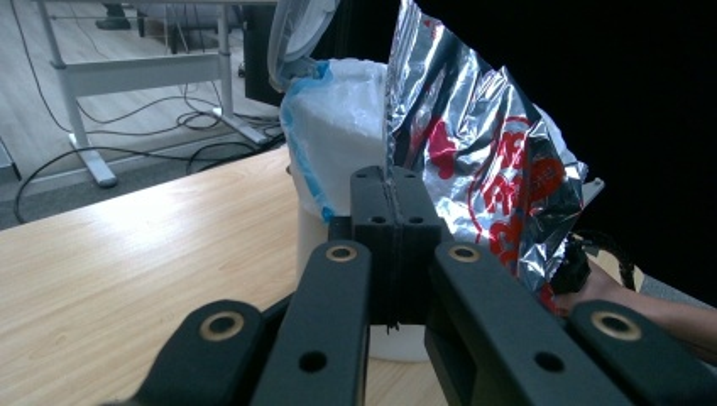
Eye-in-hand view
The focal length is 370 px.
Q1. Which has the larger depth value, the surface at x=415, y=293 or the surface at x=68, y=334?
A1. the surface at x=68, y=334

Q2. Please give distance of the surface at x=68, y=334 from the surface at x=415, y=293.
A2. around 399 mm

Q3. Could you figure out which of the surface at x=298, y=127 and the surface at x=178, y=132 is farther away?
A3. the surface at x=178, y=132

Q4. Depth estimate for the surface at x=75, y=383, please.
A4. around 312 mm

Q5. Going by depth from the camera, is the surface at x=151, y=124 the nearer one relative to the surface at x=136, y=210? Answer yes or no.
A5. no

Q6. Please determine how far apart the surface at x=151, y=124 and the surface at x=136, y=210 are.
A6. around 1814 mm

